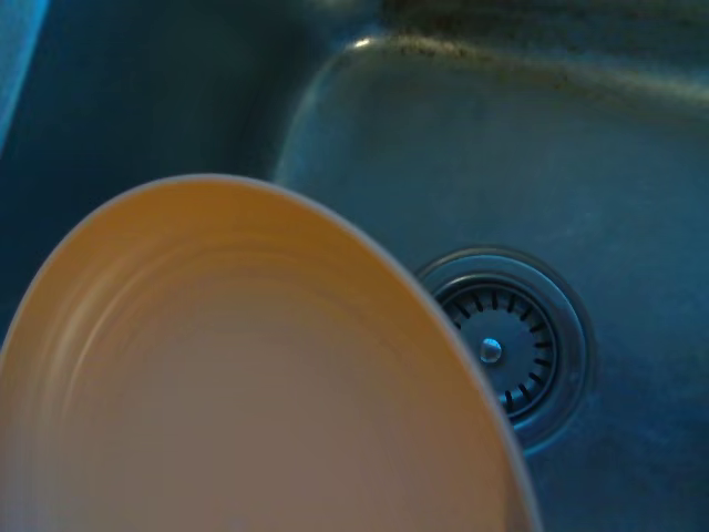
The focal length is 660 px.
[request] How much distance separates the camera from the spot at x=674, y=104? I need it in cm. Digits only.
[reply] 33.2
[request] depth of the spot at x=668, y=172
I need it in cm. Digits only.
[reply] 33.1
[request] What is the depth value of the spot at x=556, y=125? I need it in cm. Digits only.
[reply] 35.5
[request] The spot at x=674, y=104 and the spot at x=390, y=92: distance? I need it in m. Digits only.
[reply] 0.153
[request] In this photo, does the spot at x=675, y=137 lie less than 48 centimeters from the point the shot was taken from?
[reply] Yes
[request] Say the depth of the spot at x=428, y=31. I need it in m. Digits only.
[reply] 0.388
